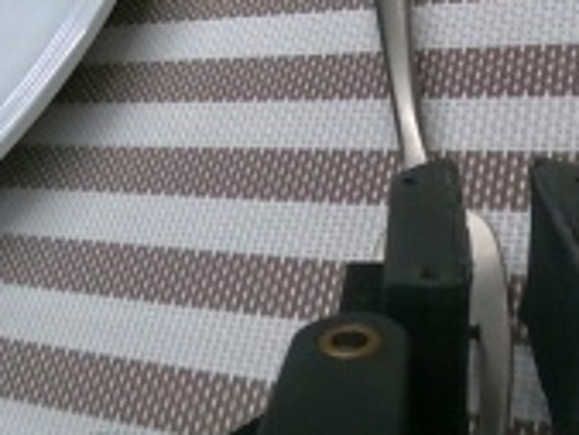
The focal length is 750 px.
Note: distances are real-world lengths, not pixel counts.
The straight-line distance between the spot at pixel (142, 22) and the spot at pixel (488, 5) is 9.0cm.
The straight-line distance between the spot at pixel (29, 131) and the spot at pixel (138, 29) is 3.6cm.
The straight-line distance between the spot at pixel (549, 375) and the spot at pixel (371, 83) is 8.0cm.
